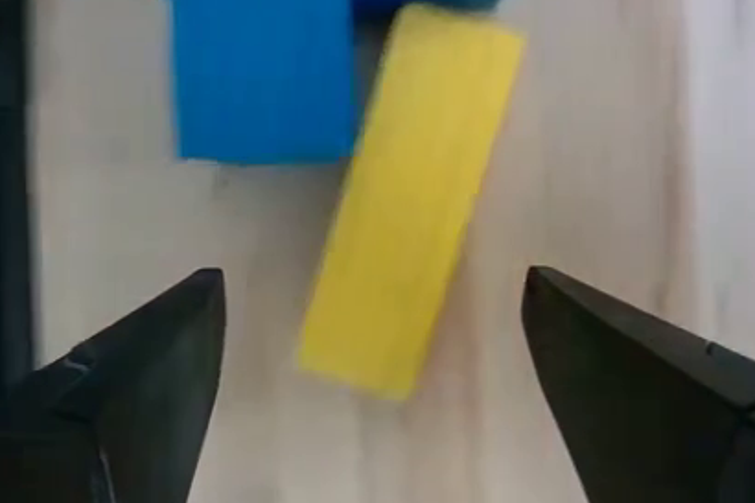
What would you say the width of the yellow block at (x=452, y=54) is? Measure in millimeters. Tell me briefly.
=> Around 23 mm, I'd say.
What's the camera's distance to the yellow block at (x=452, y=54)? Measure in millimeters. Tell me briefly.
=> 109 mm from the camera.
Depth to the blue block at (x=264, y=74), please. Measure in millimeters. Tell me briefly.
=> Around 98 mm.
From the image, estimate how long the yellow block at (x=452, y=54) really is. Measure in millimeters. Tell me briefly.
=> Somewhere around 71 mm.
